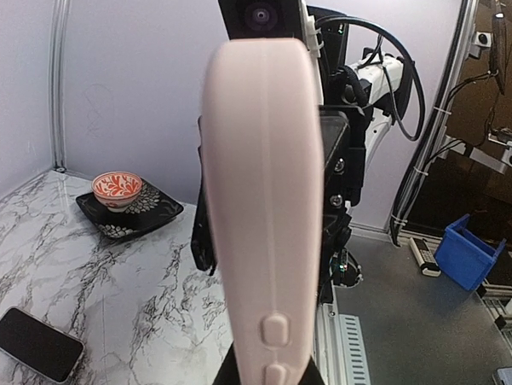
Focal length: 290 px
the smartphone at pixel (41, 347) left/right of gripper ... left
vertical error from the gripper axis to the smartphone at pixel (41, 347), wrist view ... down 209 mm
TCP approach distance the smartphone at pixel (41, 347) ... 92 mm
